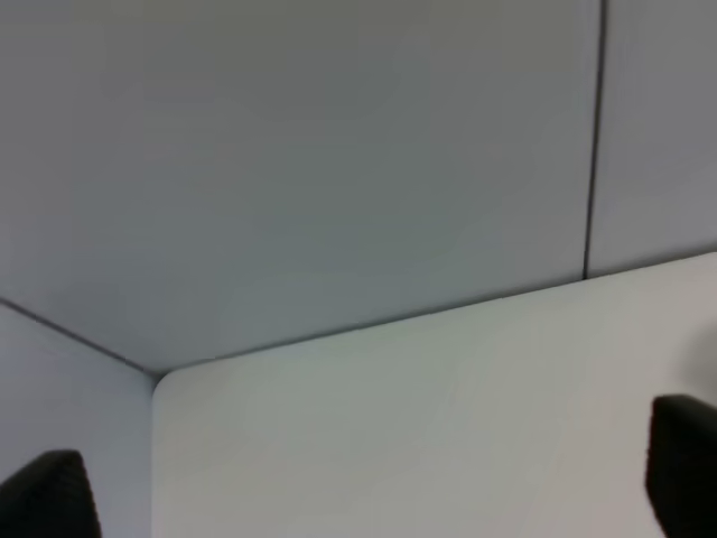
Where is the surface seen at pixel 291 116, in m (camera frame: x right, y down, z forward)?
(-0.036, -0.082, 0.375)

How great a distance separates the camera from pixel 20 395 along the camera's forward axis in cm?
51.7

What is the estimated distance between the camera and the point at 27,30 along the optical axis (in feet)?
1.011

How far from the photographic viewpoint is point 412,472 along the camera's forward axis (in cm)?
55.1

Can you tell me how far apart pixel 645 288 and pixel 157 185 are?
398 millimetres

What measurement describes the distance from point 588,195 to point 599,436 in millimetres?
188

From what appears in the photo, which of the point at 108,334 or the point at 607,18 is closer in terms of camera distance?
the point at 607,18

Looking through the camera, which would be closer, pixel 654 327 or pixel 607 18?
pixel 607 18

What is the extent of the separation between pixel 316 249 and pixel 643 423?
0.924 feet

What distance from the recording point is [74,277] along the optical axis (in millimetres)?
496

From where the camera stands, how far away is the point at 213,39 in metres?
0.324

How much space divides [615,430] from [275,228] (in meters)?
0.302

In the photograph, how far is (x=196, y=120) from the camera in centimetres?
36.9

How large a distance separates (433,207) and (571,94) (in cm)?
12.2

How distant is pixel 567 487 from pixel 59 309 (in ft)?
1.351

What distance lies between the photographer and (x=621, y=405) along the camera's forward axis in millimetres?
534

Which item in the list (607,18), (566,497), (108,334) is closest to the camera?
(607,18)

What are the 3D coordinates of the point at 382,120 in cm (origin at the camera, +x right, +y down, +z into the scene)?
(1.5, -8.2, 38.7)

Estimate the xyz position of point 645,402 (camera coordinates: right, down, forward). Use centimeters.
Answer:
(22.3, 10.6, 53.0)

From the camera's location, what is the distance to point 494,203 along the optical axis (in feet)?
1.557

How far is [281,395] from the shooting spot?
612mm

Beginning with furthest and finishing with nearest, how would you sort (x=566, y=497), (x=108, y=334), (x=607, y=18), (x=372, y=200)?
1. (x=108, y=334)
2. (x=566, y=497)
3. (x=372, y=200)
4. (x=607, y=18)
